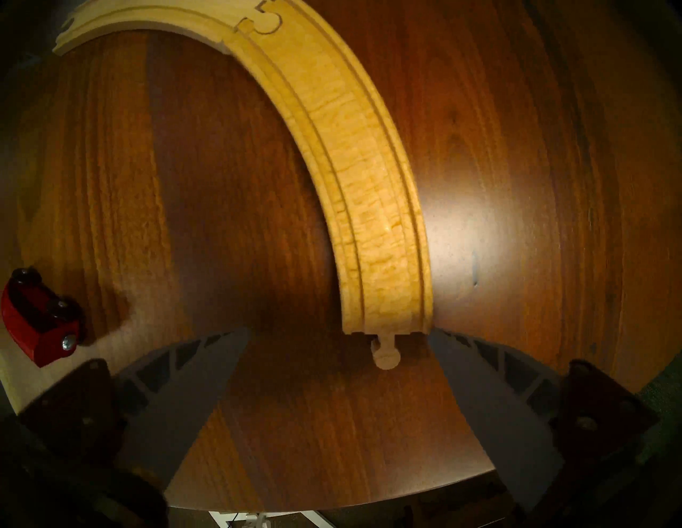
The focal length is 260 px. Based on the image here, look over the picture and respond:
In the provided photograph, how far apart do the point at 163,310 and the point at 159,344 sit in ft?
0.06

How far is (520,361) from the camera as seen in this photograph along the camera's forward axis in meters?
0.07

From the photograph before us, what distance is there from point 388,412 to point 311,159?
0.13 metres

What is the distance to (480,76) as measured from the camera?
11.0 centimetres

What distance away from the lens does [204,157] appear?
0.11 m

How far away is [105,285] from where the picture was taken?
12.1 cm

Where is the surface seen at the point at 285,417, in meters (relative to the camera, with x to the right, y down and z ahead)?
(-0.027, 0.082, 0.130)

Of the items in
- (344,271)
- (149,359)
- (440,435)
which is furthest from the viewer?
(440,435)

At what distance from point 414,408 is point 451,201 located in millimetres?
107

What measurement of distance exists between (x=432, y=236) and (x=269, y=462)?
0.15 meters

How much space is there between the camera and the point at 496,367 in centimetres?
7.2

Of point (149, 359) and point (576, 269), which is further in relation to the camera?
point (576, 269)

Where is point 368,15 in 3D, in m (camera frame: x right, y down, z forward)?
(0.016, -0.120, 0.106)

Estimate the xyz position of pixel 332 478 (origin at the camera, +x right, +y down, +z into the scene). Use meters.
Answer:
(-0.002, 0.125, 0.135)

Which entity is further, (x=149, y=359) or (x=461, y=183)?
(x=461, y=183)

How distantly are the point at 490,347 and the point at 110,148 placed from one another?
0.19 metres

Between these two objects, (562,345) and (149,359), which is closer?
(149,359)

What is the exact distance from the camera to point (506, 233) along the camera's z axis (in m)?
0.12

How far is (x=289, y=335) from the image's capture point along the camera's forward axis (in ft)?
0.41

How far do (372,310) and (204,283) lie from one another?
0.08m

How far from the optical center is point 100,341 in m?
0.12

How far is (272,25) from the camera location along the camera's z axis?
0.10 metres

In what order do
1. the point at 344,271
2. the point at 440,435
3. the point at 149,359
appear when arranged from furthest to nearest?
the point at 440,435 → the point at 344,271 → the point at 149,359
